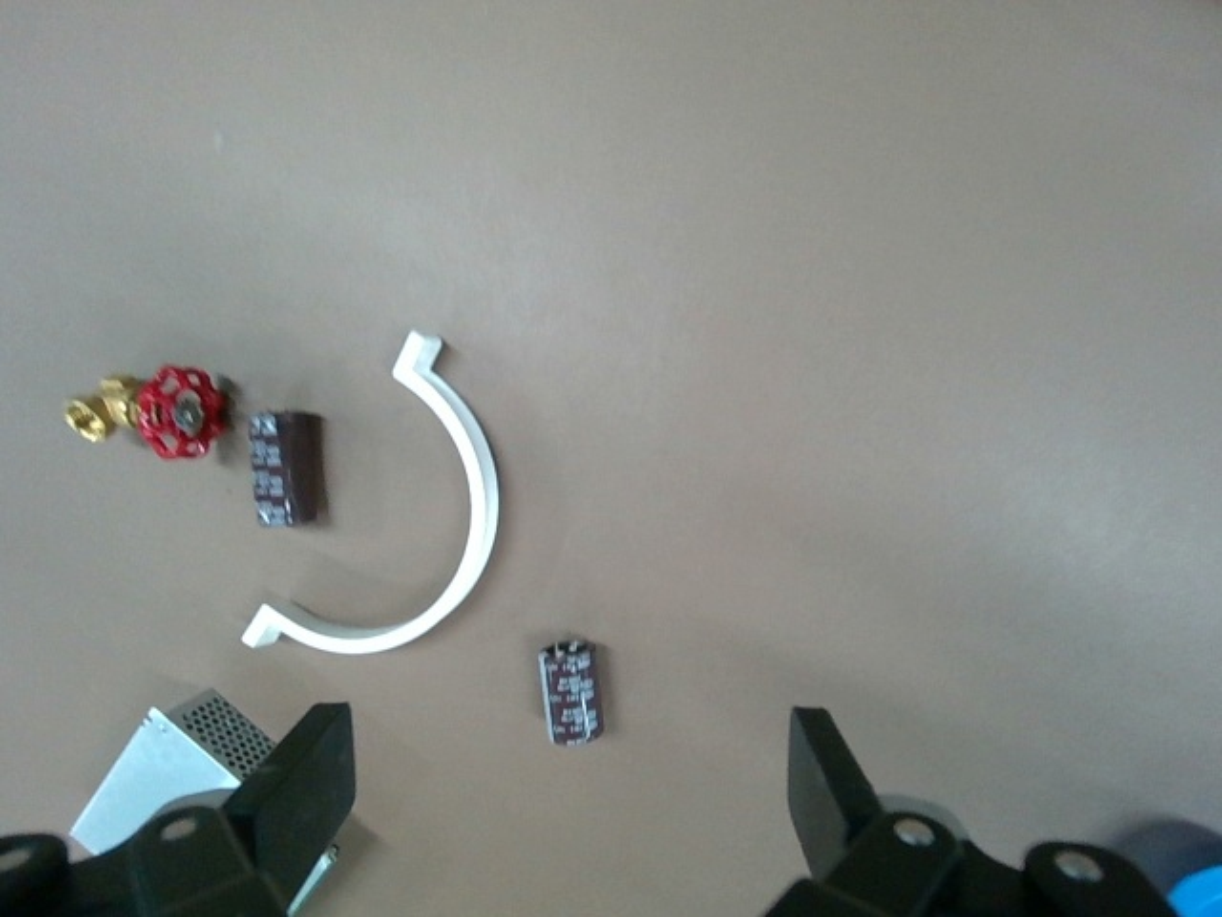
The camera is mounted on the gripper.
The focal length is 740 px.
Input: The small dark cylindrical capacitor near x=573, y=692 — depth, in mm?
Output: 381 millimeters or so.
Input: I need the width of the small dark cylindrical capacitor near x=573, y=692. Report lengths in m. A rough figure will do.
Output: 0.03 meters wide.
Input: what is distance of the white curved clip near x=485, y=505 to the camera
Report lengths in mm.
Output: 387 millimeters.
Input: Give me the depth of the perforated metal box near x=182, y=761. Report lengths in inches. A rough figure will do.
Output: 16 inches from the camera.
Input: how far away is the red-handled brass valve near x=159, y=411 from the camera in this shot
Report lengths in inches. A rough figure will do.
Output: I'd estimate 15 inches.
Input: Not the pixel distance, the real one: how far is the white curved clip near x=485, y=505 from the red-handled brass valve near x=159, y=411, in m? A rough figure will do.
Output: roughly 0.18 meters
